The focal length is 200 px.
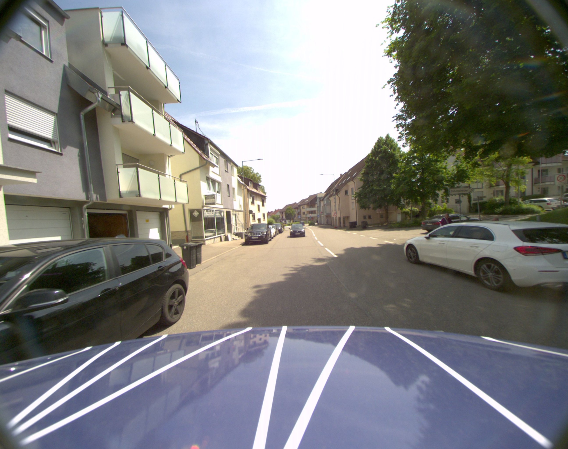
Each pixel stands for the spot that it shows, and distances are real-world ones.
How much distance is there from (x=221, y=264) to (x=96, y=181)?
544 cm

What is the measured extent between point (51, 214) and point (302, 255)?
365 inches

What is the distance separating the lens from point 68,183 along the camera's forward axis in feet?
20.4

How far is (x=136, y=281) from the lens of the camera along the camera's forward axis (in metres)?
2.75

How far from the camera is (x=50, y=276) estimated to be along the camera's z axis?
1816 mm

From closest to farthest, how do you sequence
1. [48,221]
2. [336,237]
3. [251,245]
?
[48,221], [251,245], [336,237]

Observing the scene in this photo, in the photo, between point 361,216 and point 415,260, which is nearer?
point 415,260

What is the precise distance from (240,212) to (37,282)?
2359cm

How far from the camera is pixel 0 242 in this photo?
4411 mm

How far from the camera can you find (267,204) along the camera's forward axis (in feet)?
137

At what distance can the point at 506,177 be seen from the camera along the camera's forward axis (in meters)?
25.5

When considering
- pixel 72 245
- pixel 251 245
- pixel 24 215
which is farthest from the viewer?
pixel 251 245

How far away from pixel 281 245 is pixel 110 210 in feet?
33.8

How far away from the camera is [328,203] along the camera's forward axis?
57.9 metres

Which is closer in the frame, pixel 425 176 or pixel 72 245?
pixel 72 245

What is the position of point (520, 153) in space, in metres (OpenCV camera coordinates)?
(11.23, -3.49, 9.49)

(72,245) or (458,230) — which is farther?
(72,245)

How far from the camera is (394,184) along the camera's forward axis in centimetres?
2602

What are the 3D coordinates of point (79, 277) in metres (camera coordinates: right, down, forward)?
(-2.32, 0.57, 2.26)

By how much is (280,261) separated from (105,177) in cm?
745

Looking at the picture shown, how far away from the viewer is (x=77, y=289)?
7.60 ft

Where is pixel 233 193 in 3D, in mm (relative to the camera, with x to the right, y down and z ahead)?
(-5913, -3750, 22813)

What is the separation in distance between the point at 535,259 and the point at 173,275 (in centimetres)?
636
